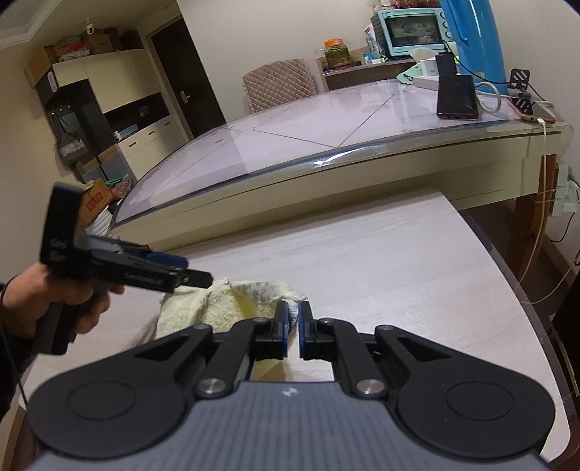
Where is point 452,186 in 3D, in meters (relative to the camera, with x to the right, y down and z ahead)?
(0.257, -0.098, 0.372)

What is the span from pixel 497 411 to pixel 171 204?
0.464 m

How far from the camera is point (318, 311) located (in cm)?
26.9

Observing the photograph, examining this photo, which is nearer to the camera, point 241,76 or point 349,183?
point 349,183

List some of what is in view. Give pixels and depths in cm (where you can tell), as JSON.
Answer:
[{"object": "low white table", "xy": [399, 254], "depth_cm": 29.1}, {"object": "taller glass-topped table", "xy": [326, 120]}]

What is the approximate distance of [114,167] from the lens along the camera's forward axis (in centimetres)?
217.4

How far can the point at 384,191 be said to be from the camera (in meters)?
0.391

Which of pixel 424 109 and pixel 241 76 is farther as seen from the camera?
pixel 241 76

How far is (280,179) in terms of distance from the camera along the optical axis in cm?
37.9

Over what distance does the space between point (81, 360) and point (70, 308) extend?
0.722ft

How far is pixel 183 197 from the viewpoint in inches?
16.31

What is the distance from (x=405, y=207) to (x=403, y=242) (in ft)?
0.244

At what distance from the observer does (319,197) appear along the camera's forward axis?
1.311 feet

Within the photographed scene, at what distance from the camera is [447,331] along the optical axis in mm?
200

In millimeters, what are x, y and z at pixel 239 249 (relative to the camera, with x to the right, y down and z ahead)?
(-80, 4, 408)

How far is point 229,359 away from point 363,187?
0.361m

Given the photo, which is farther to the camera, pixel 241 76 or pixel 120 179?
pixel 120 179

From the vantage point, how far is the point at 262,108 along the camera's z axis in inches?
58.37
